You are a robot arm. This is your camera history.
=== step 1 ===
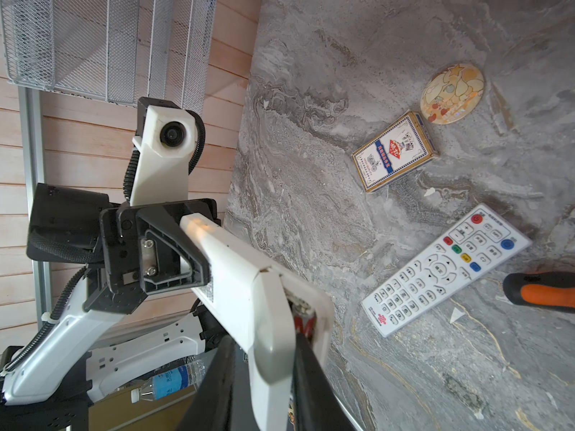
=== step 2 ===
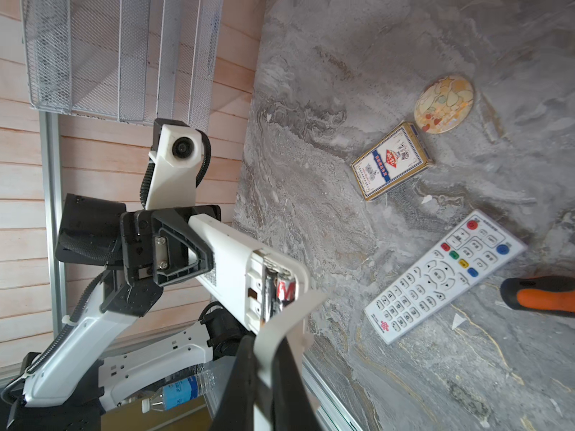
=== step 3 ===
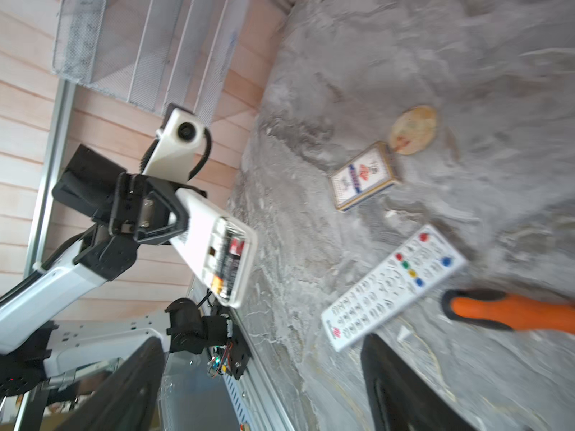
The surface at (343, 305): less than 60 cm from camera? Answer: Yes
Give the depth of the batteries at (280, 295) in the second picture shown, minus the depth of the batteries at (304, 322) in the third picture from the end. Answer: 2.8 cm
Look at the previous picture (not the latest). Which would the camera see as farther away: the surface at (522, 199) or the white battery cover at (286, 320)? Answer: The surface at (522, 199)
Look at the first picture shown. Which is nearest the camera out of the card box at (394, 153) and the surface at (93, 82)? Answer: The card box at (394, 153)
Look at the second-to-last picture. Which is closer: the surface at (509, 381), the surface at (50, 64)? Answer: The surface at (509, 381)
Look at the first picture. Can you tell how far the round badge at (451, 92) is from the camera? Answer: 28.5 cm
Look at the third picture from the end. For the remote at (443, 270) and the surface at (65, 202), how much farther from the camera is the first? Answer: 8.2 cm
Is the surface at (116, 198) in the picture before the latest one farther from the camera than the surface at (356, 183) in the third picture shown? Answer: Yes
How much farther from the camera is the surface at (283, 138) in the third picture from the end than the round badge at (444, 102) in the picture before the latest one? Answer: 21.2 cm
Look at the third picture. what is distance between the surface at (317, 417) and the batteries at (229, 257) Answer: 32.0 cm
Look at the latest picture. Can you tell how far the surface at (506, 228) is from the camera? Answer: 24.4 cm
